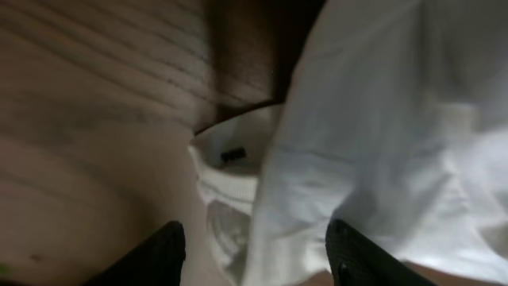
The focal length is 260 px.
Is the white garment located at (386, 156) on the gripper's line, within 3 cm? No
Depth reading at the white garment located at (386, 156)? 10.6 cm
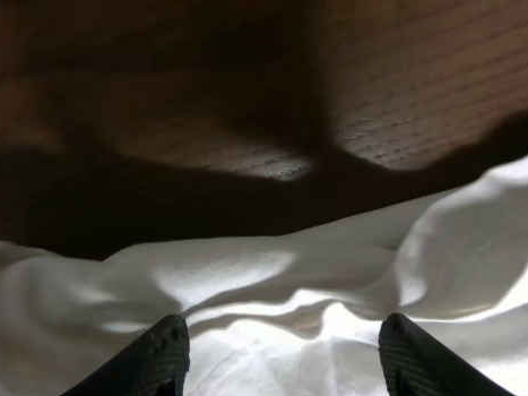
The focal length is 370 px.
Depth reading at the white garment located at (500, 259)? 10.1 cm
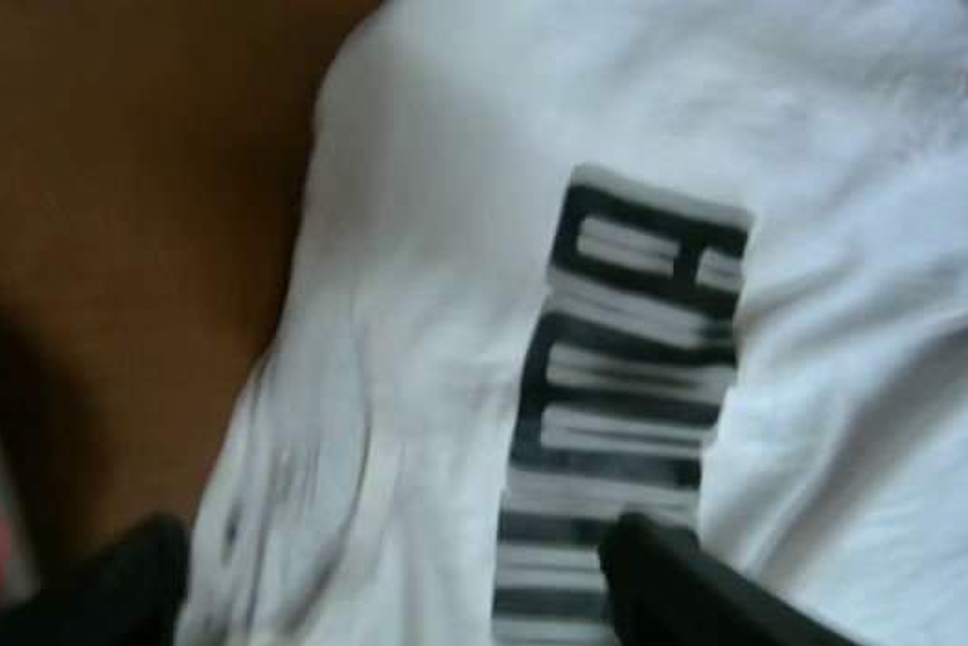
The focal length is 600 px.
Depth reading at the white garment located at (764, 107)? 26.5 cm
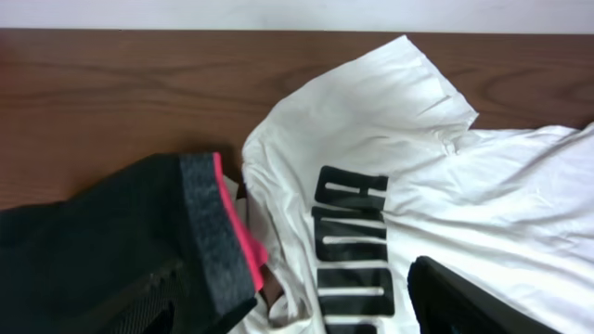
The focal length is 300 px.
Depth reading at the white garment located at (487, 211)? 35.6 cm
